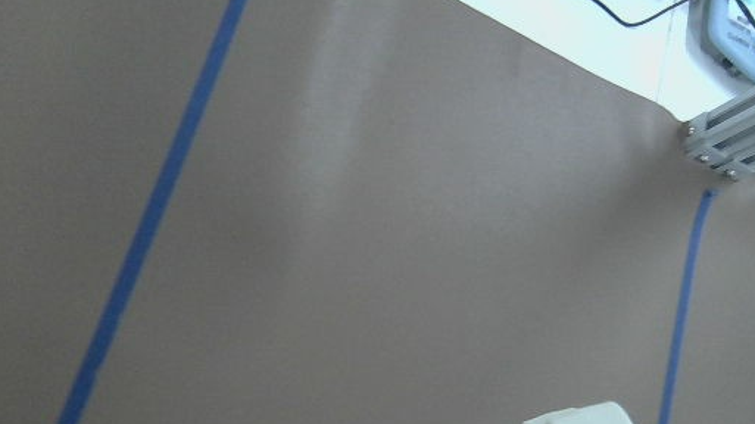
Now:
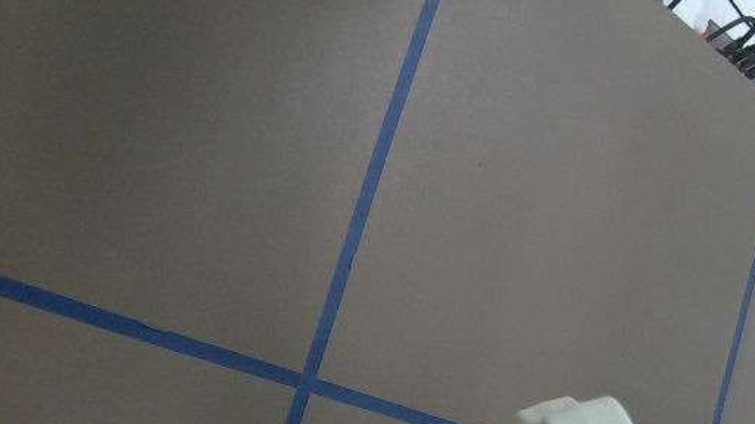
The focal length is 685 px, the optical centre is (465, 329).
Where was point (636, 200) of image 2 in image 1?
out of view
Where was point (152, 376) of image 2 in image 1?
out of view
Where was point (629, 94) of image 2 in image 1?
out of view
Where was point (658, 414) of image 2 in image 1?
out of view
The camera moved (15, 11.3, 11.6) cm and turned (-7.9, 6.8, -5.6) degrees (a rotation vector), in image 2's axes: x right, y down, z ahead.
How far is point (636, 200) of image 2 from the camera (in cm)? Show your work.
Same point in image 1: out of view, so can't triangulate
Depth by eye ≈ 57.9 cm
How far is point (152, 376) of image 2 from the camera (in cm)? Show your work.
Same point in image 1: out of view, so can't triangulate
Depth by eye ≈ 38.2 cm
